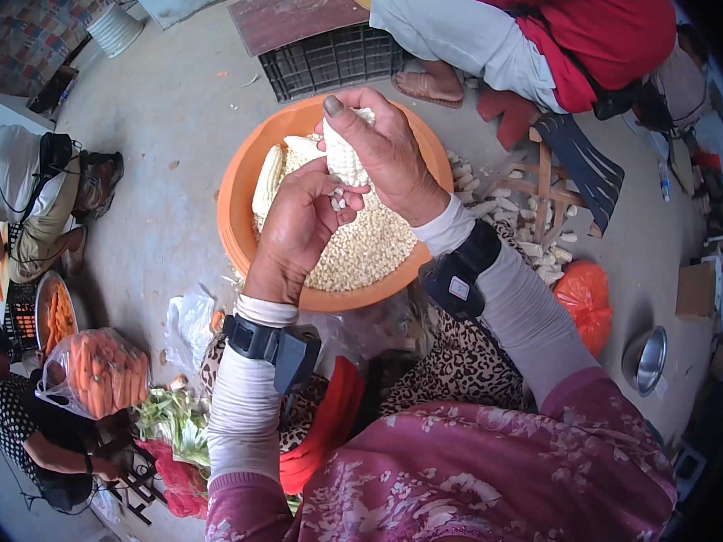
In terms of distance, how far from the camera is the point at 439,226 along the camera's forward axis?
0.24 metres

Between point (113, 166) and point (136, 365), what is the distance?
0.82 meters

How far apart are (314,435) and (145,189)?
3.273ft

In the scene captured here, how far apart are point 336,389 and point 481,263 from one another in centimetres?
30.7

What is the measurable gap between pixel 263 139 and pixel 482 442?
69.6 cm

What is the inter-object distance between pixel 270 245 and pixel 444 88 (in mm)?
782

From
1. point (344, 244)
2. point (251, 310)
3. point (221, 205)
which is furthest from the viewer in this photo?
point (344, 244)

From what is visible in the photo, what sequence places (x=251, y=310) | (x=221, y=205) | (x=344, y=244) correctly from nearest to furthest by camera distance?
1. (x=251, y=310)
2. (x=221, y=205)
3. (x=344, y=244)

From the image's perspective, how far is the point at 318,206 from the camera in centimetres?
27.7

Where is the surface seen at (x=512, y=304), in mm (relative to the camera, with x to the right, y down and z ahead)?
(152, 34, 250)

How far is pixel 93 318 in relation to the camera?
72.2cm

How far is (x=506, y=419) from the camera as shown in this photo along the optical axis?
9.11 inches

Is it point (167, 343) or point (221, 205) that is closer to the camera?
point (221, 205)

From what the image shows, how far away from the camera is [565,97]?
0.39 metres

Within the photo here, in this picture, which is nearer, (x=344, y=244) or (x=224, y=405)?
(x=224, y=405)

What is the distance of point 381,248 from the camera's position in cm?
64.3

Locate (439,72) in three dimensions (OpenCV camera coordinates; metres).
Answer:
(0.233, -0.557, 0.623)

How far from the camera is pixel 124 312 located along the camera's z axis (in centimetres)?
74.8

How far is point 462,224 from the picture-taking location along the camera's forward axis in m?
0.23

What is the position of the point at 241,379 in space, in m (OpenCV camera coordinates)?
(-0.114, 0.106, 0.238)

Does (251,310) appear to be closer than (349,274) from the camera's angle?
Yes

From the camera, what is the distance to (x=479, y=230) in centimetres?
23.8

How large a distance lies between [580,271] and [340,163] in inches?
31.90
